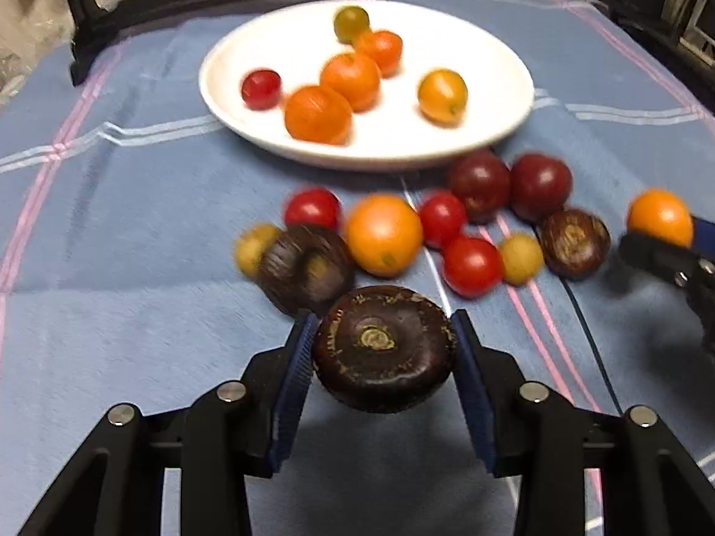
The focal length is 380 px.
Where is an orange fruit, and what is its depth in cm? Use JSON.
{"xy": [381, 232], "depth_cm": 17.1}
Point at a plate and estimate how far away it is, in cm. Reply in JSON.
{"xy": [292, 40], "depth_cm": 32.3}
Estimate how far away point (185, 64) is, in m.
0.32
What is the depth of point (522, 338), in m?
0.17
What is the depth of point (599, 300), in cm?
18.6
